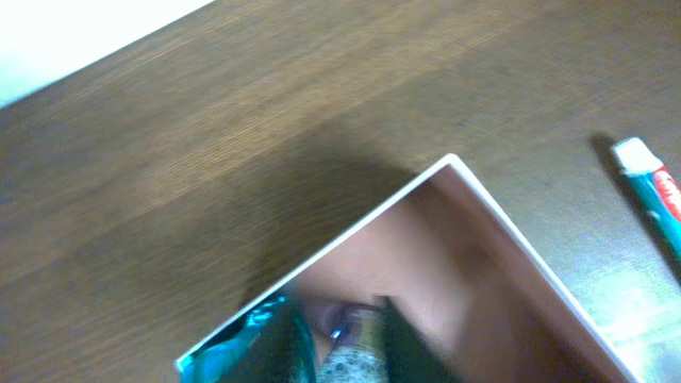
[request] pixel 89,65 or pixel 646,257 nearer to camera
[reply] Pixel 646,257.
[request] What distance is there between pixel 646,257 and pixel 397,132 (centimeters)? No need to be exact.
[reply] Approx. 21 cm.
[request] Need depth of pixel 421,33 from the camera. (Unit: centimeters) No need to be exact.
[reply] Approx. 29 cm.
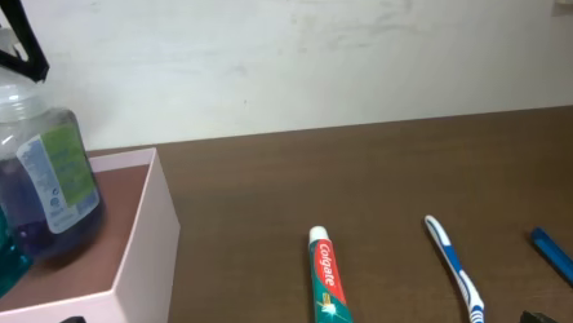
[request] pixel 552,212 or pixel 72,29 nearer to camera
[reply] Pixel 552,212.
[request] What distance is there between pixel 445,44 and pixel 21,202 (centimeters)? No need to be exact.
[reply] Approx. 53 cm.
[request] Need depth of pixel 403,40 from the camera. (Unit: centimeters) No need to be exact.
[reply] Approx. 58 cm.
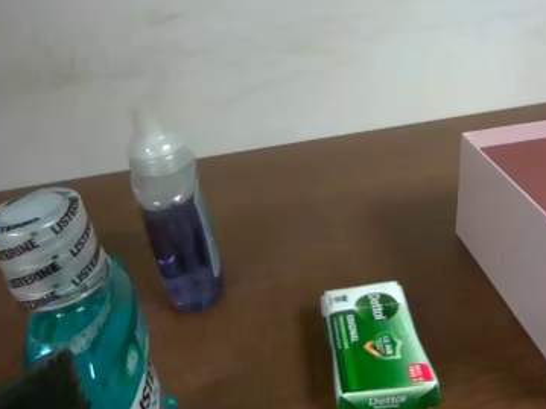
[request] pixel 303,148 or pixel 528,204 nearer to camera
[reply] Pixel 528,204.
[request] What distance is there between pixel 457,73 and pixel 303,148 (centimeters)? No need to be exact.
[reply] Approx. 22 cm.
[request] Need depth of pixel 239,104 from the camera. (Unit: centimeters) No need to be exact.
[reply] Approx. 61 cm.
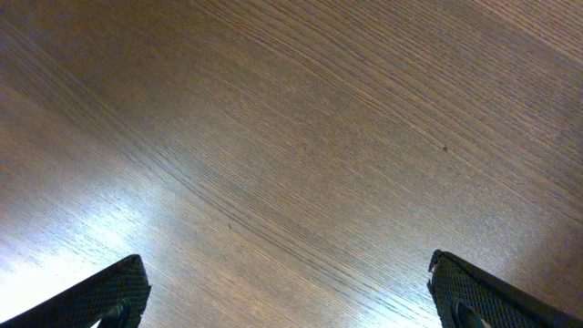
[request] pixel 60,80 or pixel 532,287 nearer to camera
[reply] Pixel 532,287.
[request] What distance is there between pixel 207,139 and pixel 60,80 (centimeters)? No need to be exact.
[reply] Approx. 17 cm.
[request] Need depth of pixel 332,119 from the camera. (Unit: centimeters) No need to be exact.
[reply] Approx. 26 cm.
